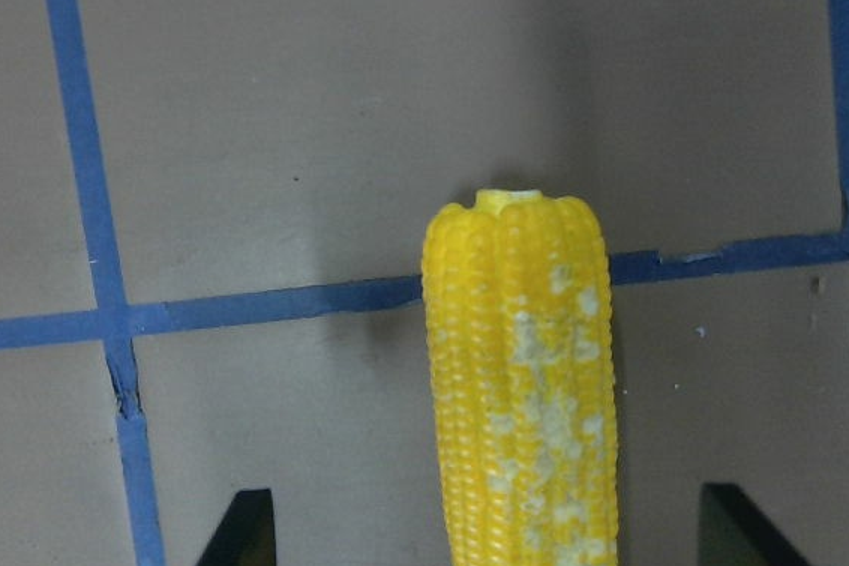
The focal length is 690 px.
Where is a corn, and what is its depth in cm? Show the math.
Position in the image: (515, 264)
Opposite edges: (435, 406), (613, 397)
Span in pixels = √((613 − 435)² + (406 − 397)²) = 178 px
Actual span ≈ 4.8 cm
Depth = focal length × actual span ÷ span in pixels = 690 × 4.8 ÷ 178 = 18.6 cm
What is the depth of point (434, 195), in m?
0.21
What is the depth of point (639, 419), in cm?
22.0
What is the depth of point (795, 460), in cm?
22.0
